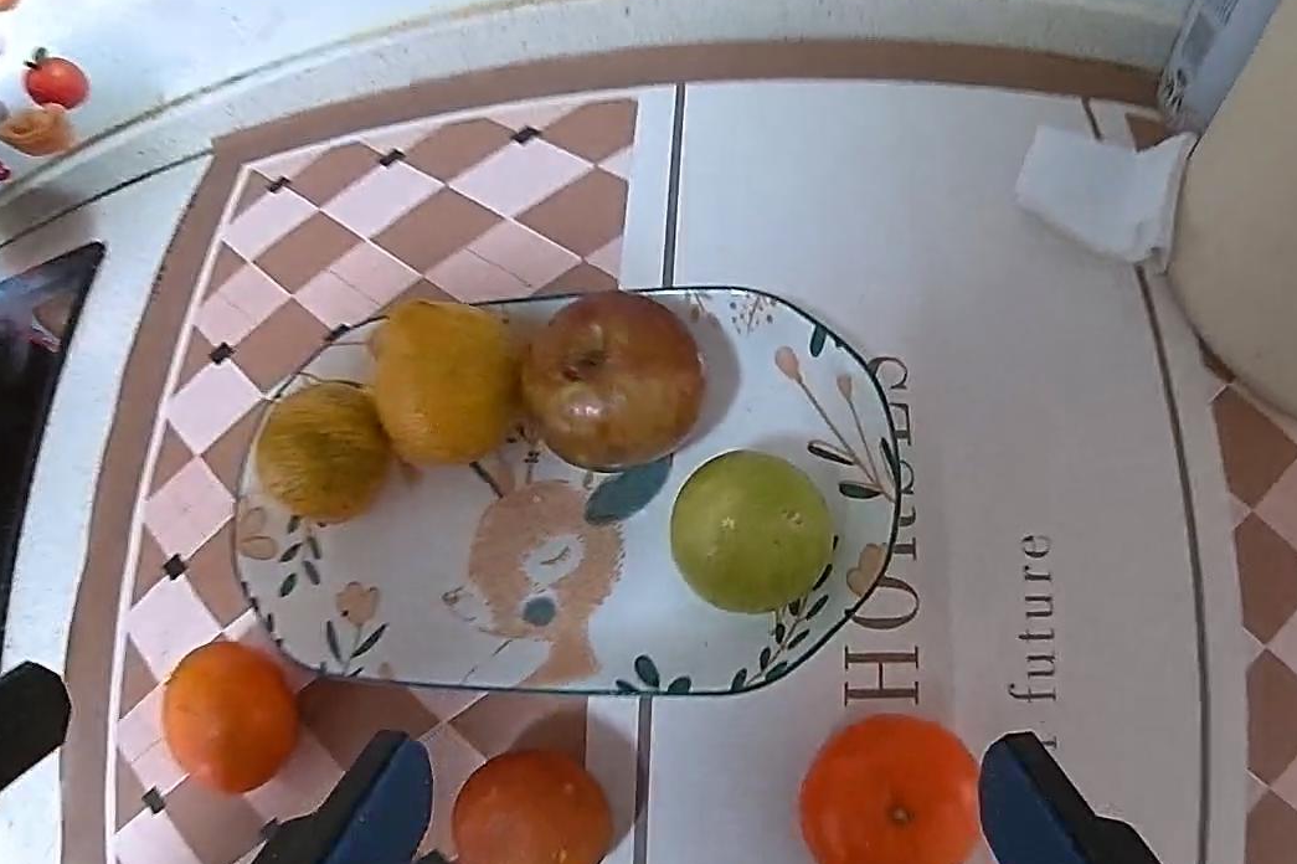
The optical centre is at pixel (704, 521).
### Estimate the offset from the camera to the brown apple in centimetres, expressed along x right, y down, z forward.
(-2.9, -5.0, 24.8)

